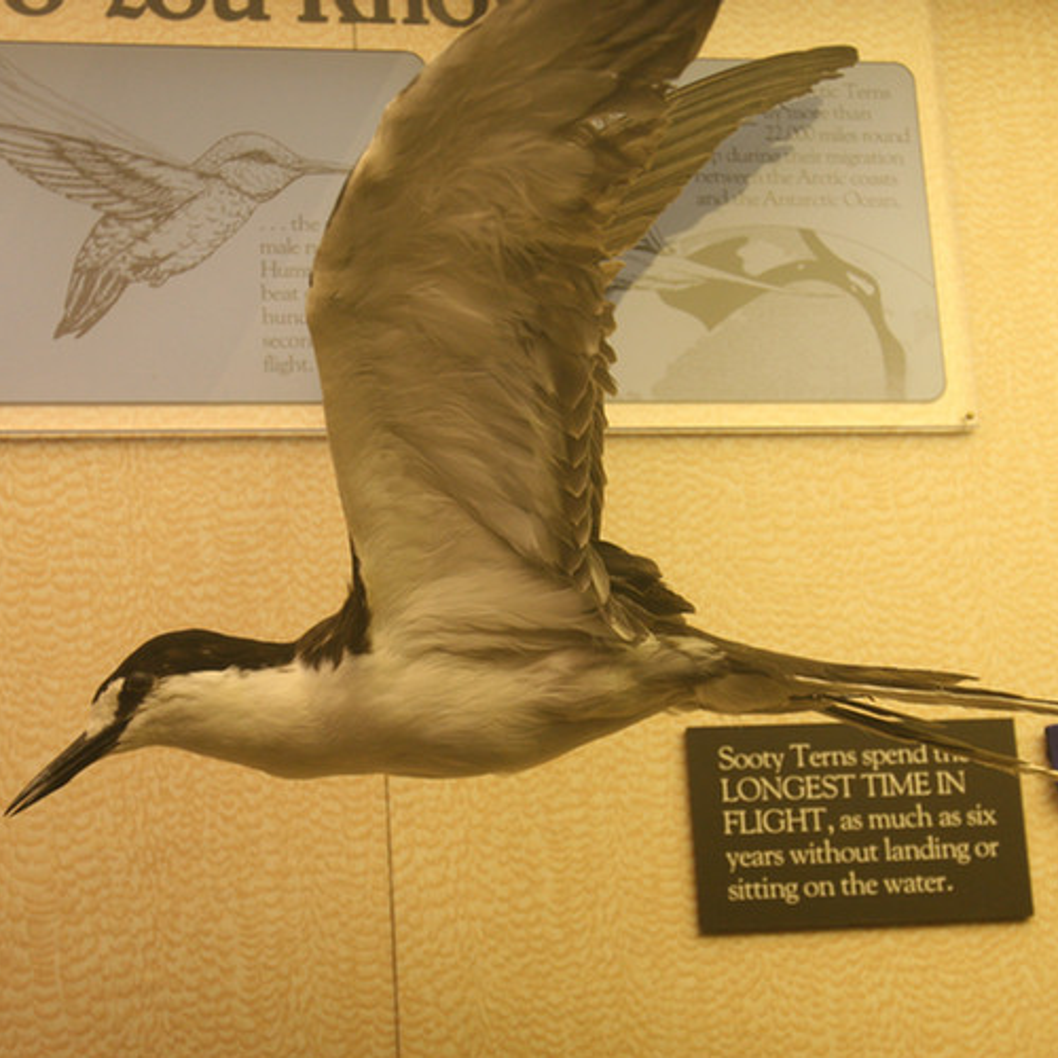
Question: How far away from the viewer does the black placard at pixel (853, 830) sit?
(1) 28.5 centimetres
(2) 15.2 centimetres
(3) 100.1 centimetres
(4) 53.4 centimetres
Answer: 3

